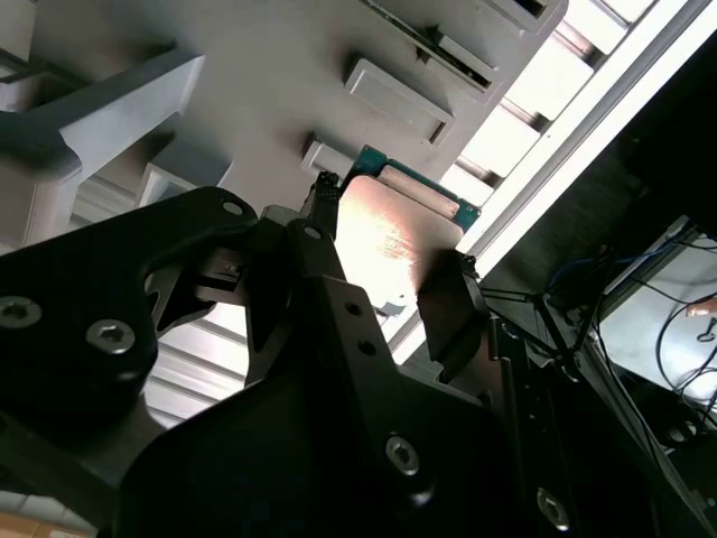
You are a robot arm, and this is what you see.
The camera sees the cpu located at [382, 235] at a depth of fourteen centimetres.
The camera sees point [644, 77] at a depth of twenty-three centimetres.
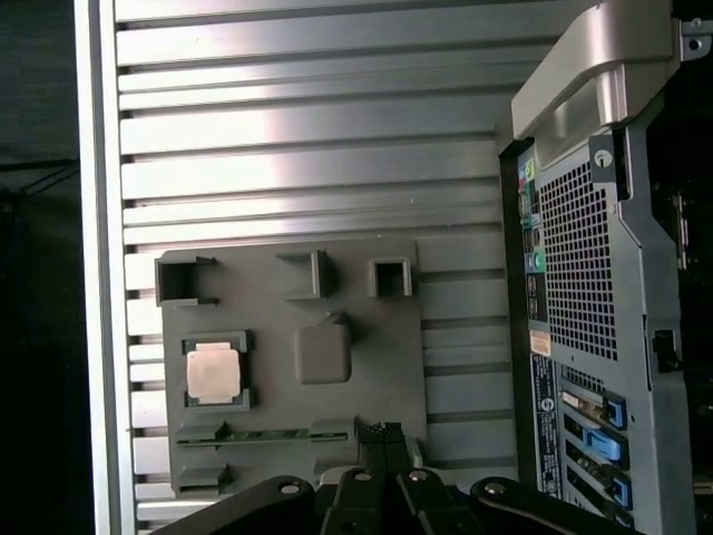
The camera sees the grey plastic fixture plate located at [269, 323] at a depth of thirty-seven centimetres.
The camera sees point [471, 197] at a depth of thirty-eight centimetres.
